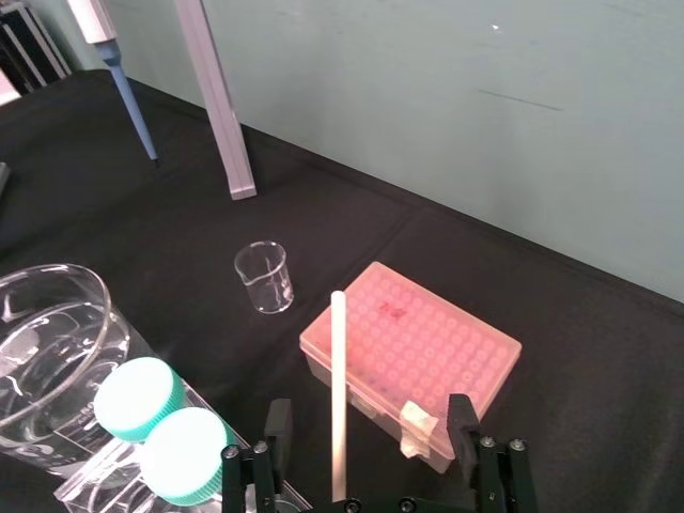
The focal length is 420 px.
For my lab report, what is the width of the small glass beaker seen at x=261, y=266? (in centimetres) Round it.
3 cm or so.

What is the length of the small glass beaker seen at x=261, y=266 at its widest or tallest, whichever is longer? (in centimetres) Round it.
Maybe 6 cm.

